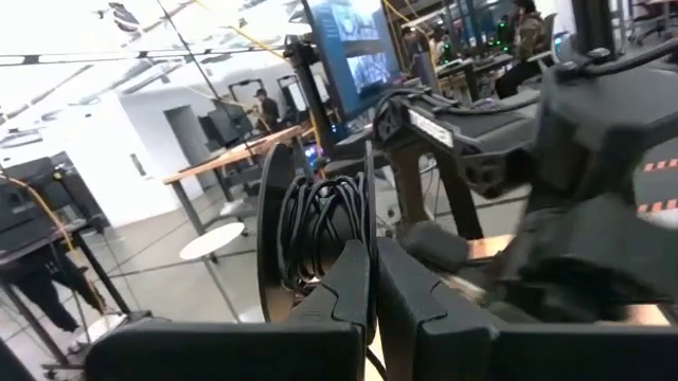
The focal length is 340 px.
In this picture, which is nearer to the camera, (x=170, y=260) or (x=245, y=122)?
(x=170, y=260)

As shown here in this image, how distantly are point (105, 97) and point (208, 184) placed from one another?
2.06 metres

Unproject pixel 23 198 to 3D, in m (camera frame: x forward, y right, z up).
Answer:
(2.132, -1.996, -0.030)

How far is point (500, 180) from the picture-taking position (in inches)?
10.24

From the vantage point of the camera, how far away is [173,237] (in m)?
4.65

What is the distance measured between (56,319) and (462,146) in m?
3.16

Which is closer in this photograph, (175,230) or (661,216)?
(661,216)

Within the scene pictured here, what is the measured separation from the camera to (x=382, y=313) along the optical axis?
82 millimetres

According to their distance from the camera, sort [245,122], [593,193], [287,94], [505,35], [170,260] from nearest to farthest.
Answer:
[593,193], [505,35], [170,260], [245,122], [287,94]

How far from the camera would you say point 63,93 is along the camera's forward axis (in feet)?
15.63

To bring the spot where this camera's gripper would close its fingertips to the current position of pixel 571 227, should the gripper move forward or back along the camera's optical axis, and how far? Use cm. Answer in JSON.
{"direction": "forward", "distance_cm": 8.5}

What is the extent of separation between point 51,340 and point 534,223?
3.23 meters

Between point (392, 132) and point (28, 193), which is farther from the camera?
point (28, 193)

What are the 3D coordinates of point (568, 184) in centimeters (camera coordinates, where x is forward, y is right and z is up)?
(21.2, 14.1, 0.6)

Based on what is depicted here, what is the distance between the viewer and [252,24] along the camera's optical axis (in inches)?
190.13

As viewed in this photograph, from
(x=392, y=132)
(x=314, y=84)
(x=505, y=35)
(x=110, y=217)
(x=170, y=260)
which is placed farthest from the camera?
(x=110, y=217)

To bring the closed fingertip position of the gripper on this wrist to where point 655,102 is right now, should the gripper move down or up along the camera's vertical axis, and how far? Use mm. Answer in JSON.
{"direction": "up", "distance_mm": 68}

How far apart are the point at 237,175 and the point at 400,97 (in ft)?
11.63

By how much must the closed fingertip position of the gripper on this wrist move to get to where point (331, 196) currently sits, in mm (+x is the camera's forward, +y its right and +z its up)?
(12, -14, 18)

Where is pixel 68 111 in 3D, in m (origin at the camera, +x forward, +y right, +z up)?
(4.948, -3.985, 1.197)

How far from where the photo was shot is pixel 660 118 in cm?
17.2

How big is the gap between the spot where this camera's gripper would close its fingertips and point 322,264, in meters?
0.02

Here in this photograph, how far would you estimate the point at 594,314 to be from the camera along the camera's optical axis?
0.612 feet

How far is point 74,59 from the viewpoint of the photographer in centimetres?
372.4

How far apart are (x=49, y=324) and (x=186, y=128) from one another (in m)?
3.60

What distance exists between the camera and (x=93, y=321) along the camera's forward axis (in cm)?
266.5

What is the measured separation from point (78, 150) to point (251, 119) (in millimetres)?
2907
